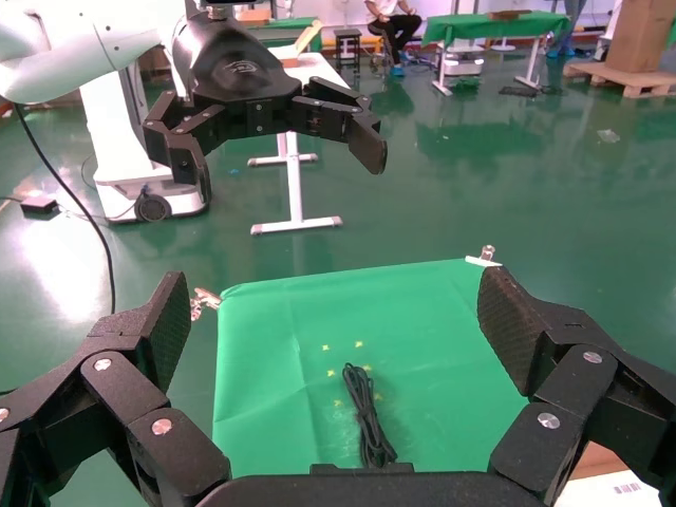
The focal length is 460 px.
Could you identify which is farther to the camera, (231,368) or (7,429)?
(231,368)

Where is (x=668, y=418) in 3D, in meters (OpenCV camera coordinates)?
(0.064, 0.032, 0.094)

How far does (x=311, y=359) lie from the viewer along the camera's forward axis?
778mm

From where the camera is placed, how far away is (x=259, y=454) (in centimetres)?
62.7

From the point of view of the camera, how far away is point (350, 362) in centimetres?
76.7

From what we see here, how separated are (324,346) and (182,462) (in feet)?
2.44

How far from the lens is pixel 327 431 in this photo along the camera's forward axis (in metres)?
0.66

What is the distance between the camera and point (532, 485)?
0.07 m

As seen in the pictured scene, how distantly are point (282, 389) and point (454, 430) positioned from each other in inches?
10.37

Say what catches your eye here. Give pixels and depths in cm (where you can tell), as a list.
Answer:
- worktop (307, 349): 80.1 cm
- data cable (367, 417)

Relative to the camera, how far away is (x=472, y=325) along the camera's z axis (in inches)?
33.56

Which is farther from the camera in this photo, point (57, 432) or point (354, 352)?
point (354, 352)

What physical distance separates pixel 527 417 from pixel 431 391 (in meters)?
0.68

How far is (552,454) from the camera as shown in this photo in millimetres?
76

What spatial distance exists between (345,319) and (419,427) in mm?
256

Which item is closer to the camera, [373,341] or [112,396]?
[112,396]

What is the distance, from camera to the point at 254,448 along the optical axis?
2.082 feet

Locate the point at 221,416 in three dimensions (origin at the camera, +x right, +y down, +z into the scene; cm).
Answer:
(-17.6, 24.5, 67.7)
